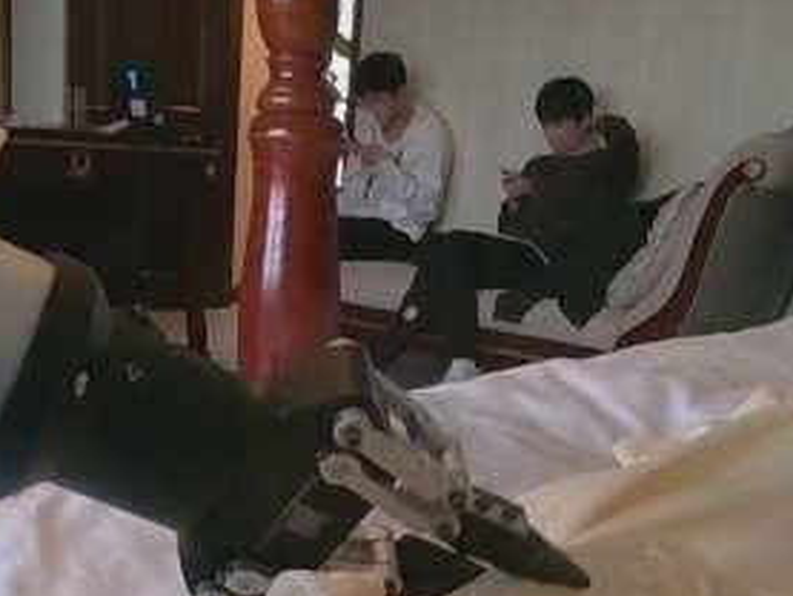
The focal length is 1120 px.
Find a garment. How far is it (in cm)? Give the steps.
Pixel: (396, 190)
Edge pixels: (384, 220), (413, 103)
Apparent size = √((413 - 384)² + (220 - 103)²) = 121 px
True size ≈ 47.4 cm
Depth = focal length · true size / apparent size = 1120 · 47.4 / 121 = 438.7 cm
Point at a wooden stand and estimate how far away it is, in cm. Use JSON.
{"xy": [287, 282], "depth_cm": 103.2}
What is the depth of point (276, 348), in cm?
104.2
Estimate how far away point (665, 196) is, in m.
3.663
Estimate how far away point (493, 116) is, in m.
4.343
